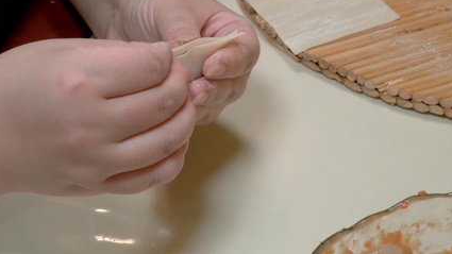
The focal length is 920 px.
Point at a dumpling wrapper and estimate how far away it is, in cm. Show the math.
Location: (321, 13)
Edge pixels: (260, 15), (395, 12)
Apparent size = sqrt((395 - 260)^2 + (15 - 12)^2) = 135 px
True size: about 9.5 cm
Distance from the camera = focal length * true size / apparent size = 920 * 9.5 / 135 = 64.7 cm
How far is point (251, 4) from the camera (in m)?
0.656
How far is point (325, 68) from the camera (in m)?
0.623
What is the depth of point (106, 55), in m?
0.463
